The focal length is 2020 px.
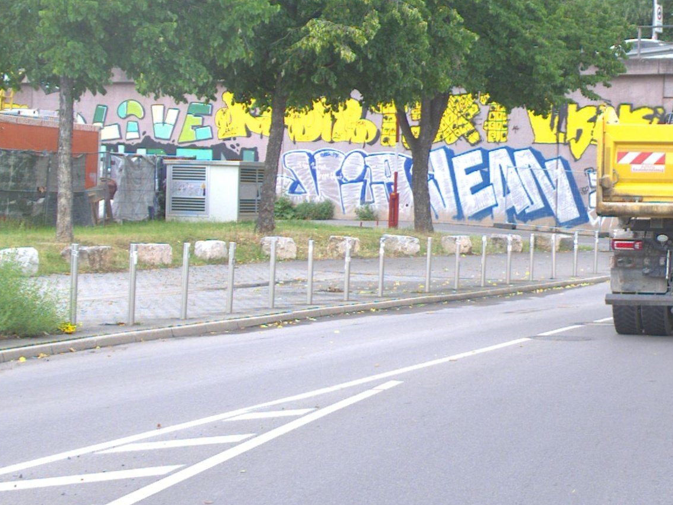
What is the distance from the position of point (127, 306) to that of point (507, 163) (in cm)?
4024

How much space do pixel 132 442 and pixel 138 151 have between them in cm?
4572

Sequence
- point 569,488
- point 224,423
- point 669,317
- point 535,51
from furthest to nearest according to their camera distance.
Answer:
point 535,51 → point 669,317 → point 224,423 → point 569,488

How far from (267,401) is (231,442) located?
8.79 ft

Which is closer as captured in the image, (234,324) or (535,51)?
(234,324)

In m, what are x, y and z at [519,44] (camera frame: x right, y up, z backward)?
(4.44, 5.03, -49.15)

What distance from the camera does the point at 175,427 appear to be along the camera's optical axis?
13.6 metres

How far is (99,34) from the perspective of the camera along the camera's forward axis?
35.9 meters

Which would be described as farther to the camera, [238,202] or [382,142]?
[382,142]

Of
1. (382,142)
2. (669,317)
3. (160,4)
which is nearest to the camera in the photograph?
(669,317)

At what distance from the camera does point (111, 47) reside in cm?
3499

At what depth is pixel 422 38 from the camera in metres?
41.8

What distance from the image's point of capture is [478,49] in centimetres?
4406

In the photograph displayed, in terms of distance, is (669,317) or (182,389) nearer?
(182,389)

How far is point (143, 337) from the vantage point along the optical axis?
21.4m

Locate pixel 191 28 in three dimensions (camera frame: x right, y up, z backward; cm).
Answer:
(-247, 380, -3460)

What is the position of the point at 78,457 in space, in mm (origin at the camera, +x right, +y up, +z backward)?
(-1531, -1206, -12057)

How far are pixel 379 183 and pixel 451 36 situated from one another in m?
24.1

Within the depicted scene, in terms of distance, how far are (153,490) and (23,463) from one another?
131cm

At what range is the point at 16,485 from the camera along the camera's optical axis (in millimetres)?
10884

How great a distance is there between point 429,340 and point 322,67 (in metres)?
20.2

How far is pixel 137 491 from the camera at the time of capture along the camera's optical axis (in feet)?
35.2

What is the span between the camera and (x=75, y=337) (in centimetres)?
2053
